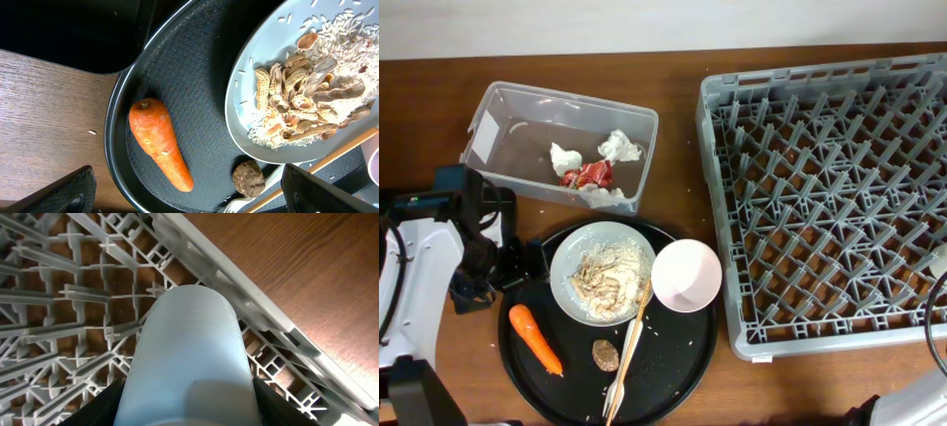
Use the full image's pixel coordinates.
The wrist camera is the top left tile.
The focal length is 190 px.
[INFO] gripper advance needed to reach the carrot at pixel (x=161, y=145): 2.2 in
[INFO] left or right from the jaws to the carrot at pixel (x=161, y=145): left
